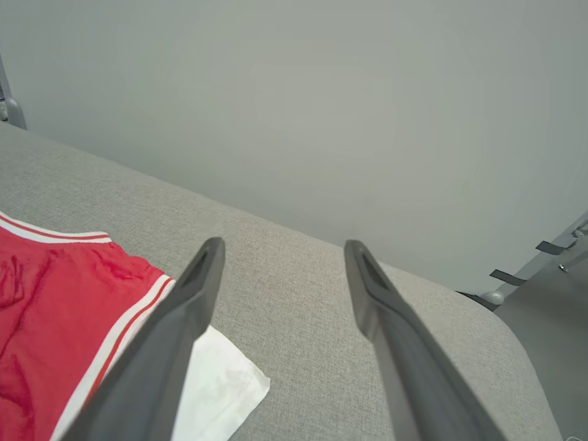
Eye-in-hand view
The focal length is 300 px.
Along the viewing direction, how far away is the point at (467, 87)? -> The camera depth at the point at (467, 87) is 43.8 centimeters.
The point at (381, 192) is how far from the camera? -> The picture puts the point at (381, 192) at a depth of 57.0 centimeters.
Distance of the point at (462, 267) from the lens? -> The estimated depth of the point at (462, 267) from the camera is 62.7 centimeters.
